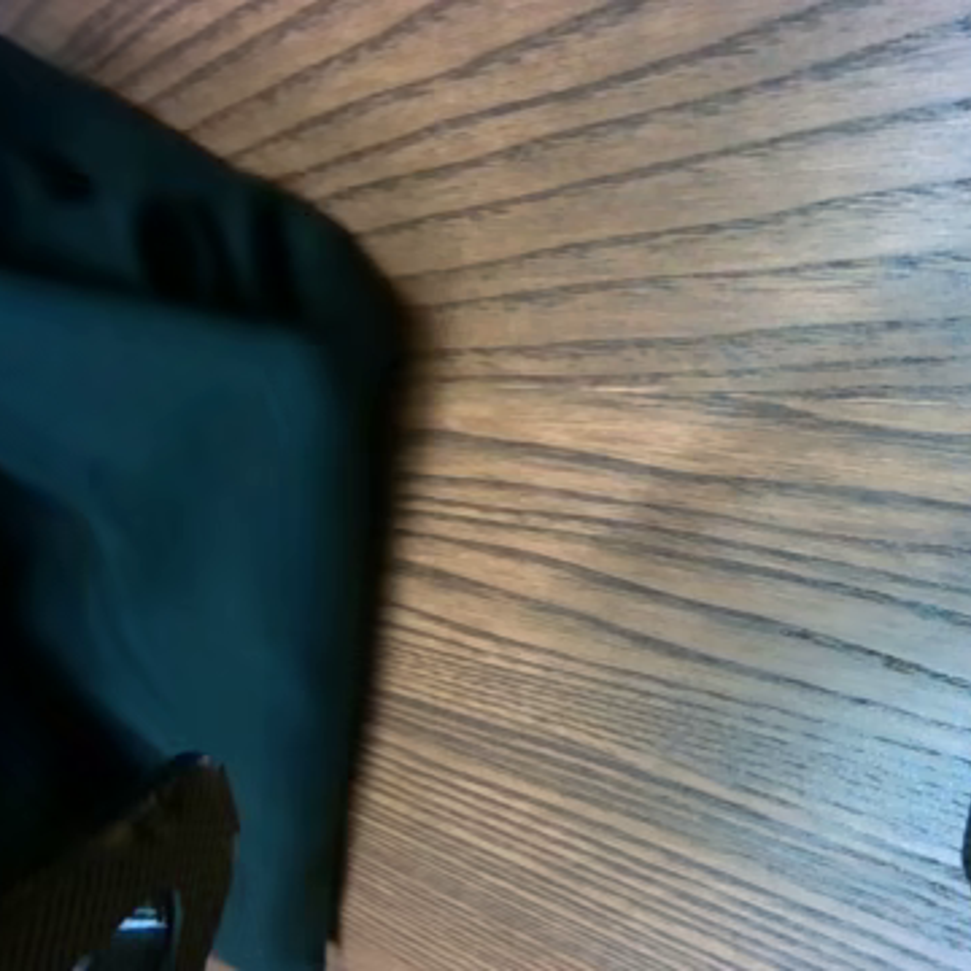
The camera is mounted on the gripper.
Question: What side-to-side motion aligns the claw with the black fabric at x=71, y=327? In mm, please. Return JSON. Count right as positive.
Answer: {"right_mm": -111}

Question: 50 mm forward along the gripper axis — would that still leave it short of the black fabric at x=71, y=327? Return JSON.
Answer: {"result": true}

